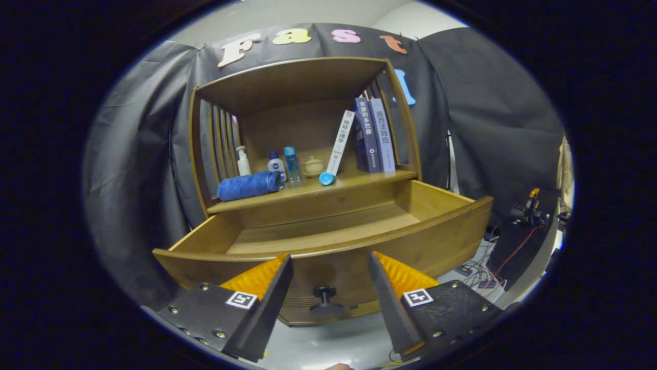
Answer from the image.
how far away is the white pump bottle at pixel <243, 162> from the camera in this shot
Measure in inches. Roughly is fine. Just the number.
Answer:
21
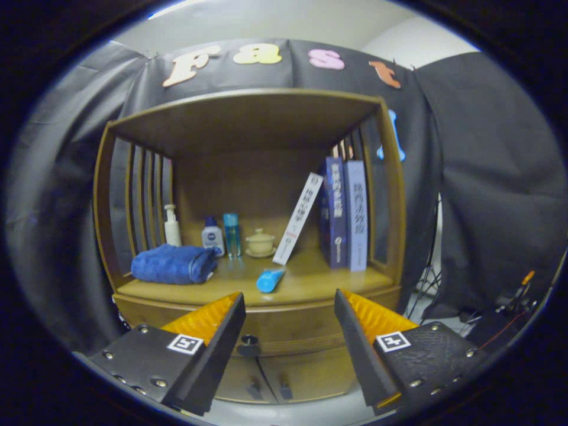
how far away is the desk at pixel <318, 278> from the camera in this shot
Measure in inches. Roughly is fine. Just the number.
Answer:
14
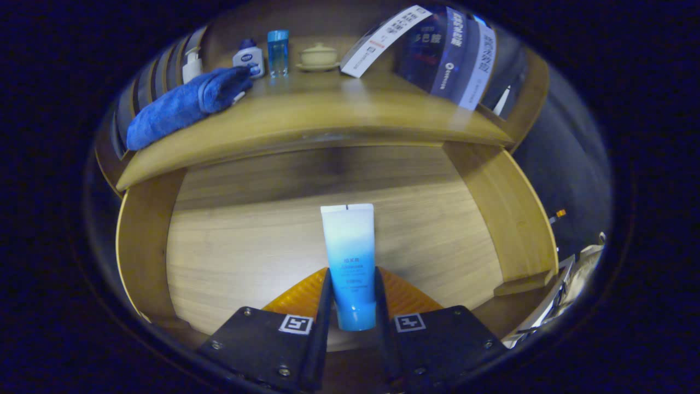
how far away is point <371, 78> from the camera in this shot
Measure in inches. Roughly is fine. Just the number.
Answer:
9
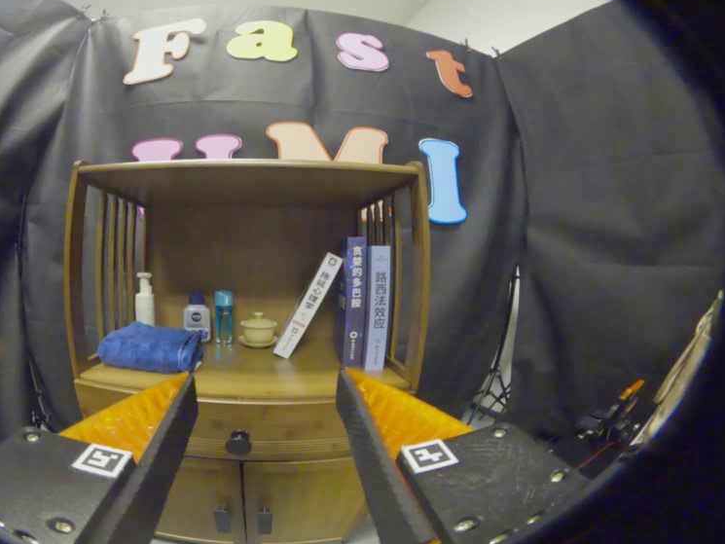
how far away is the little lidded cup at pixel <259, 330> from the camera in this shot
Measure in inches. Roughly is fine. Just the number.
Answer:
25
